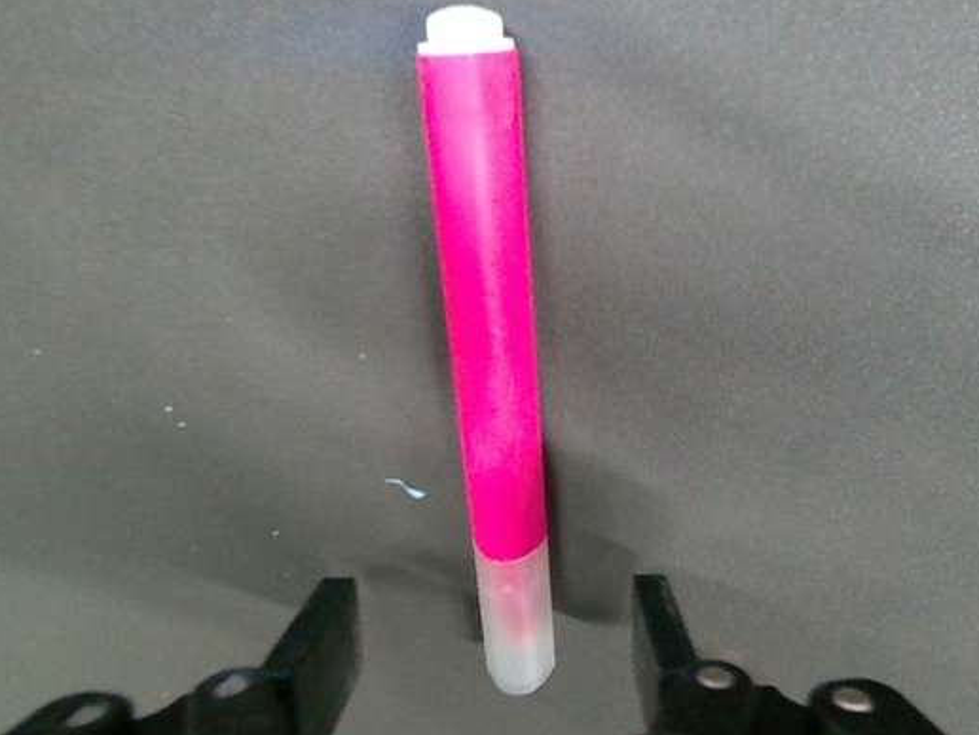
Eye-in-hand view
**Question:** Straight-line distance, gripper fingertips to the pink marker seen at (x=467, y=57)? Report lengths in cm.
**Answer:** 12.1 cm

